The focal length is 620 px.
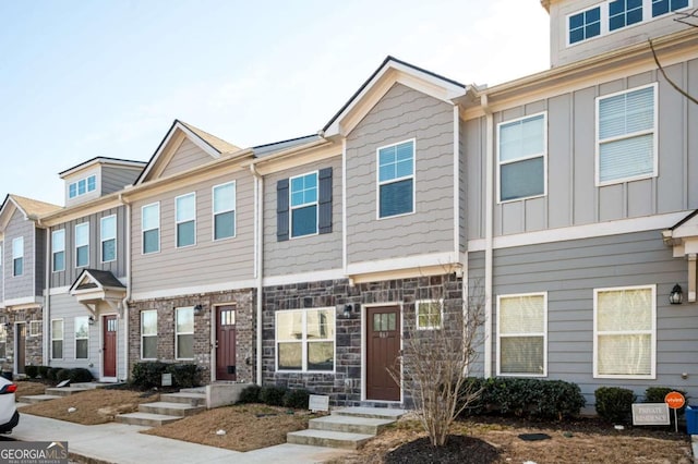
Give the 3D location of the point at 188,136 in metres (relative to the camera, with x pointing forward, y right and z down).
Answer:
(16.73, -4.36, -2.58)

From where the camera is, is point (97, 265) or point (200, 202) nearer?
point (200, 202)

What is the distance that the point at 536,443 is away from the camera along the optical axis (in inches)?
328

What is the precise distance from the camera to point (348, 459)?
8.75 meters

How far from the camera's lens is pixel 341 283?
42.3 ft

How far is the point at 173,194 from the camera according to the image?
16938 millimetres

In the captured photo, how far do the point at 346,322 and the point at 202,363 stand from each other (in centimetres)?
484

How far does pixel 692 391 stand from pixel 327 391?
22.1ft

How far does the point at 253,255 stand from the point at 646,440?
367 inches

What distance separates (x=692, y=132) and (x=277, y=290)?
29.1ft

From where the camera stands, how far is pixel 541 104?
10.5m

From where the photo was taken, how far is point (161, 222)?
1722 centimetres

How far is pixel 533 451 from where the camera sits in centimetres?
799

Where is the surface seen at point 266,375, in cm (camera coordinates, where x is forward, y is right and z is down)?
(1413, -188, 328)

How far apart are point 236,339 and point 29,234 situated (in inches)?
454

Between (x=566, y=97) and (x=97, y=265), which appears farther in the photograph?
(x=97, y=265)

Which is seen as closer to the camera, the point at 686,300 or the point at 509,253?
the point at 686,300

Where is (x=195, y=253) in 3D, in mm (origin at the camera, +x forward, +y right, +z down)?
(16141, -4003, 556)

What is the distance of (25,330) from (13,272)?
221cm

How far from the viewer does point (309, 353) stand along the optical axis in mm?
13398

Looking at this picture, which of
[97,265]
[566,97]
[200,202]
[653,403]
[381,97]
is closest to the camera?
[653,403]

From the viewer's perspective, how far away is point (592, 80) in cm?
996

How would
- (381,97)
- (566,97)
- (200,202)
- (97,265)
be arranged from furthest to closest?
(97,265) > (200,202) > (381,97) > (566,97)
